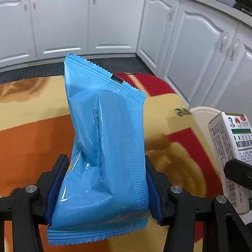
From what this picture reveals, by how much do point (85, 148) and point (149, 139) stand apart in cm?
15.2

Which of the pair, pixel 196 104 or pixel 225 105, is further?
pixel 196 104

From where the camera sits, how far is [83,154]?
0.092 m

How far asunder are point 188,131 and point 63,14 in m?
1.231

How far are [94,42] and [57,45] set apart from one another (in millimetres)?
323

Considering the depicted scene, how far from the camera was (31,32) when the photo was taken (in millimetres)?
940

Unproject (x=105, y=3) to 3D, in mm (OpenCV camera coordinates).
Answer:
(-128, -952, 980)

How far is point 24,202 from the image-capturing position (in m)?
0.057

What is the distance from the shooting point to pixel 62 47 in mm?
1162

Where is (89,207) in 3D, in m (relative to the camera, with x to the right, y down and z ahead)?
(-0.017, 0.040, 0.069)

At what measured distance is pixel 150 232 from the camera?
0.148m

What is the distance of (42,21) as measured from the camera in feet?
2.996

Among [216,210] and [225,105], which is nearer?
[216,210]

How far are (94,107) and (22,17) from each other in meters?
1.306

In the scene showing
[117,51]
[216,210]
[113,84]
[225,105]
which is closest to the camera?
[216,210]

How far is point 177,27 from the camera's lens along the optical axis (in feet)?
2.745

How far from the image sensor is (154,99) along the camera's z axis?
287 mm

